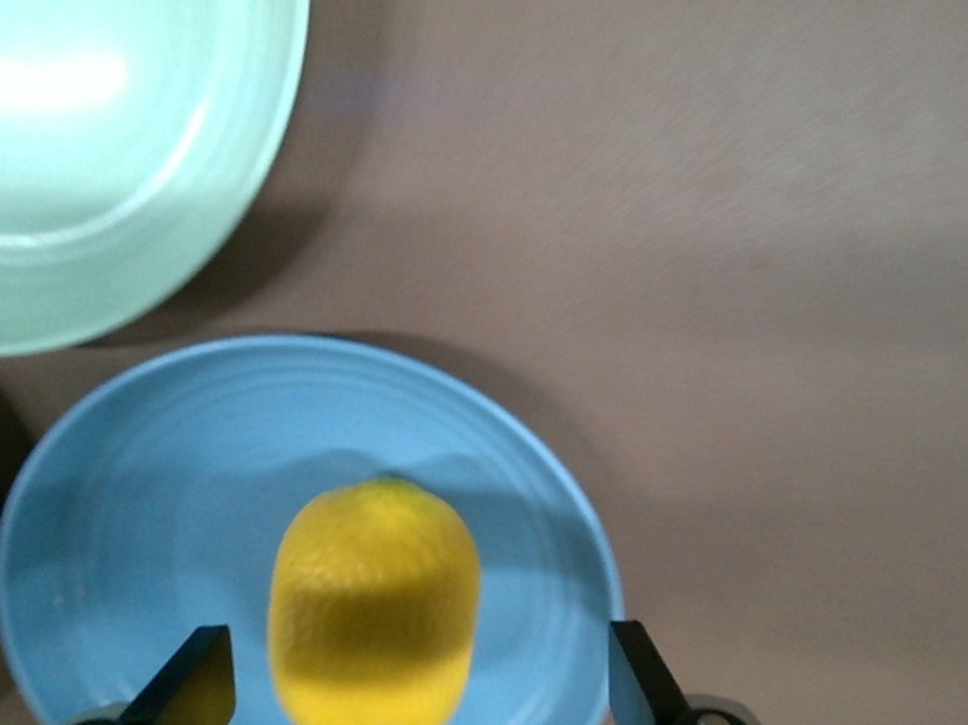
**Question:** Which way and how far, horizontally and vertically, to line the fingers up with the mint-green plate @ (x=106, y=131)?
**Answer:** 0.089 m left, 0.132 m up.

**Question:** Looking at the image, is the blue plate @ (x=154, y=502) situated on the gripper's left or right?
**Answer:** Left.

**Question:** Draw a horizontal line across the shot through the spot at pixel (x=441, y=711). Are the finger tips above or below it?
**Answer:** Above.

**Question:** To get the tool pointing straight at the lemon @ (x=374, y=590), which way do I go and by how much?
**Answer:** 0.013 m left, 0.010 m up.

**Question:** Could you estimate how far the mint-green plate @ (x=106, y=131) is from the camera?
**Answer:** Approx. 0.176 m.

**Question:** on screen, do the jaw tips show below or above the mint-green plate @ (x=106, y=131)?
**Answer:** Below.

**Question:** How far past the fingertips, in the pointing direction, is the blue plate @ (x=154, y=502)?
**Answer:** Approx. 0.042 m.

